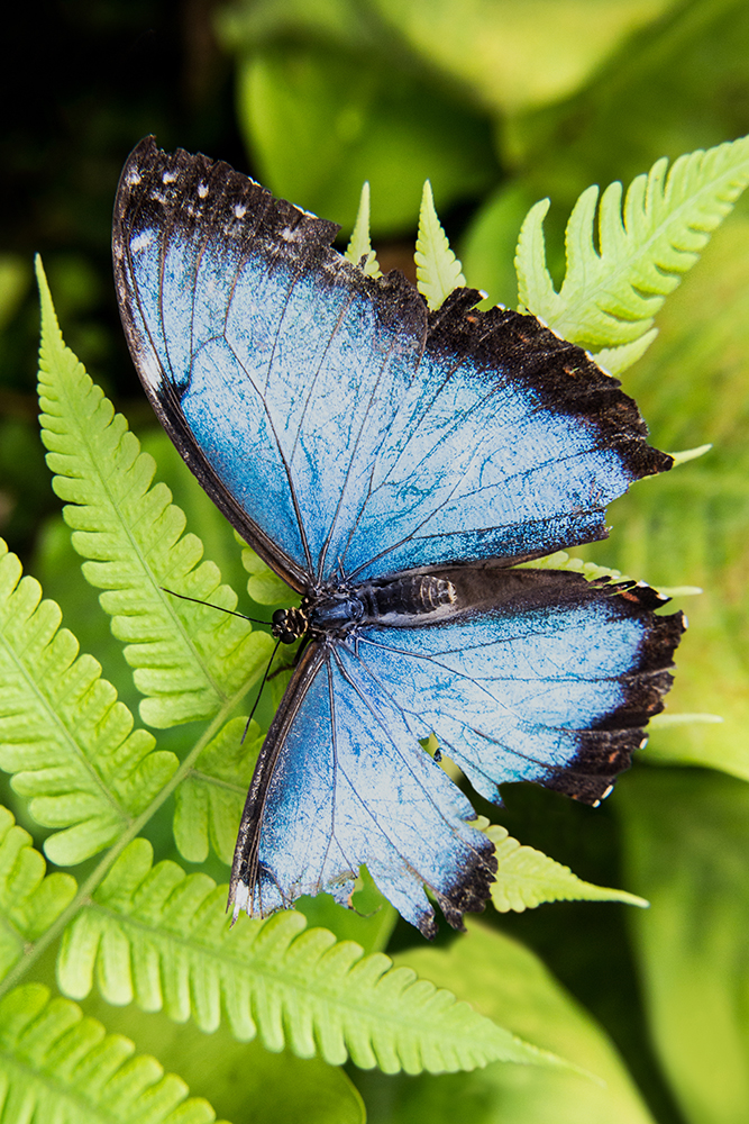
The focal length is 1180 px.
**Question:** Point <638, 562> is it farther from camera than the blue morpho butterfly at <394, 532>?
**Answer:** yep

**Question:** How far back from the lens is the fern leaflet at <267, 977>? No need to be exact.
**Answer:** roughly 7 in

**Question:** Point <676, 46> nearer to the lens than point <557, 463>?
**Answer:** nope

